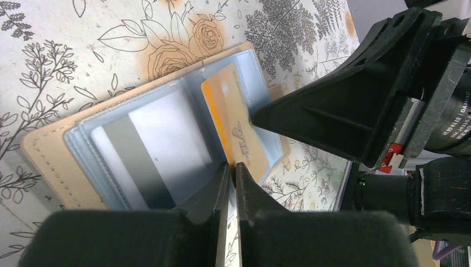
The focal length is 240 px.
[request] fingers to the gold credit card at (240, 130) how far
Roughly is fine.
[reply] 3 cm
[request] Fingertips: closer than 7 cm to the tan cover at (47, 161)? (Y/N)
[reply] N
